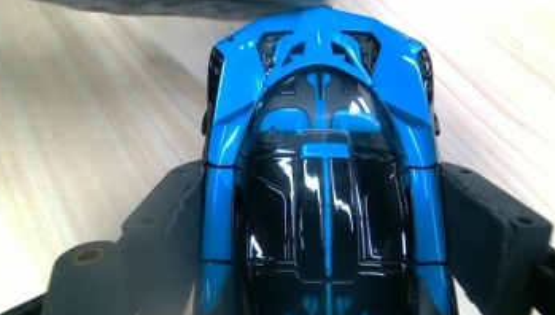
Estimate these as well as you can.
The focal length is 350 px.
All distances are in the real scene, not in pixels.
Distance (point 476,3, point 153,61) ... 21 cm
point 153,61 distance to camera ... 21 cm
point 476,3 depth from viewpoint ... 22 cm
